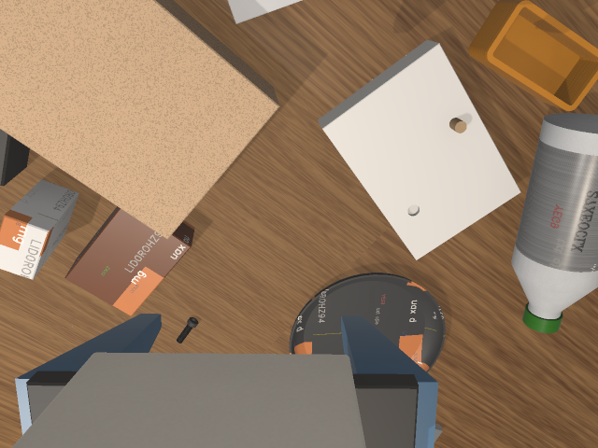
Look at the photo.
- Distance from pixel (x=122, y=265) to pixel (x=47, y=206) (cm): 6.7
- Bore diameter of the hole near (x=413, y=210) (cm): 1.0
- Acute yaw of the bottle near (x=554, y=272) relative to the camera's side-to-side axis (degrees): 89
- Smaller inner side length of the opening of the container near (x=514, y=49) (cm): 3.5
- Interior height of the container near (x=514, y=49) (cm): 2.7
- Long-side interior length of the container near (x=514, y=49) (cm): 7.6
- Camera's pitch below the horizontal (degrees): 64
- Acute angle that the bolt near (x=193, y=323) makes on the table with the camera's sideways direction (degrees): 55
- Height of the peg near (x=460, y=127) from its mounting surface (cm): 1.1
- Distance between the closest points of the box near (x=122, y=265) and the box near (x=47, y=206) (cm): 1.8
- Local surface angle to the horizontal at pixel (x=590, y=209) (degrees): 17
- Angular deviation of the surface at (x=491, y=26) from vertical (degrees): 0
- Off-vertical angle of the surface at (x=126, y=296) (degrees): 90
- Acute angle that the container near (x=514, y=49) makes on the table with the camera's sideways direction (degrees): 29
